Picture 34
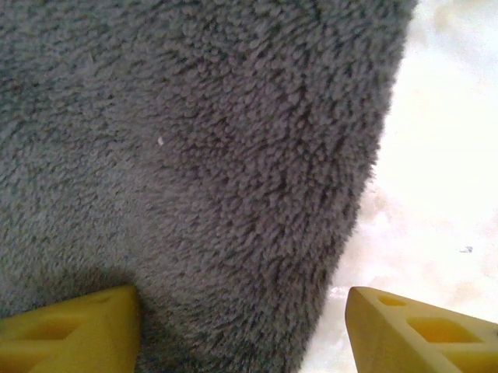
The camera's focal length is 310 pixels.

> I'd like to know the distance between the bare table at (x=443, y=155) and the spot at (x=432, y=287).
About 5.8 cm
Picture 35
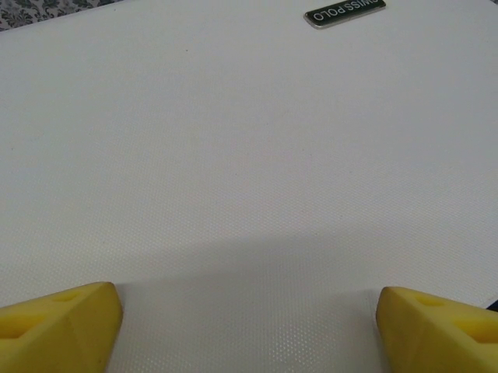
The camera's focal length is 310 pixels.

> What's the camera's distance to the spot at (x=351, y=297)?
About 10.5 cm
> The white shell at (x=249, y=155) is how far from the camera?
About 12.8 cm
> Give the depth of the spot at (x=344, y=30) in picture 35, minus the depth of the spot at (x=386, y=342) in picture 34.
10.2 cm
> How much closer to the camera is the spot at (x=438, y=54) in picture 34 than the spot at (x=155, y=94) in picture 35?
3.3 cm
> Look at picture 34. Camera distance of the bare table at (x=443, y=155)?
About 11.8 cm
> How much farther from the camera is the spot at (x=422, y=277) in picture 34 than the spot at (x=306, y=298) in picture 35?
2.4 cm
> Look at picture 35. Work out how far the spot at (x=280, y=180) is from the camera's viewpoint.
About 12.3 cm
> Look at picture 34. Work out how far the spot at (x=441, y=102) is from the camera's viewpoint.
About 11.3 cm
